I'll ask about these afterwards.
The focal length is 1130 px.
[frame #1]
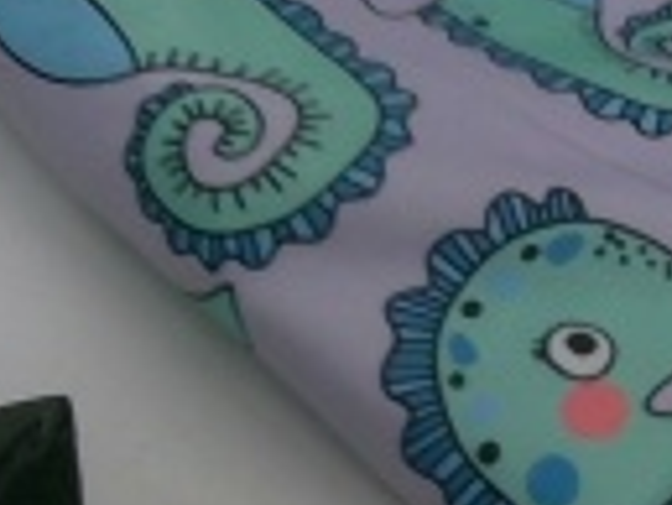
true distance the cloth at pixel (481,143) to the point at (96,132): 5.7 cm.
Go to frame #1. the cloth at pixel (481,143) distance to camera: 15.9 cm.
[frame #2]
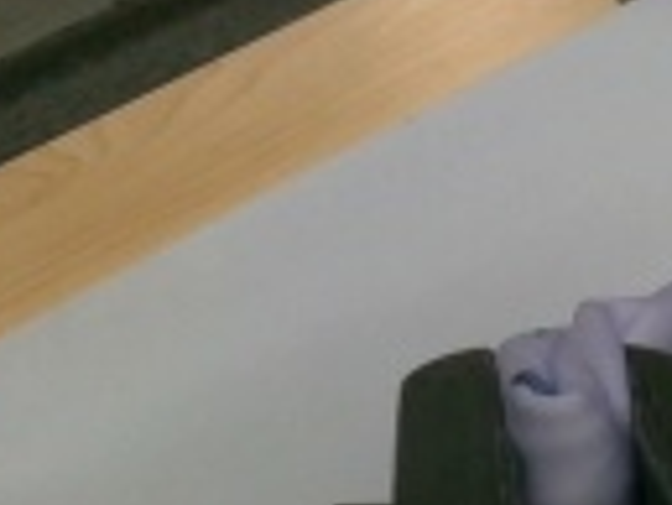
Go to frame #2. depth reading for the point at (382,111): 45.8 cm.
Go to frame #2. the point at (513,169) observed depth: 40.2 cm.
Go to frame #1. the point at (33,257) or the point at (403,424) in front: The point at (403,424).
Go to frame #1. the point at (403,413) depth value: 14.1 cm.
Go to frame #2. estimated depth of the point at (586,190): 39.3 cm.
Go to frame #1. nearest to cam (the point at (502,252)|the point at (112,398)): The point at (502,252).
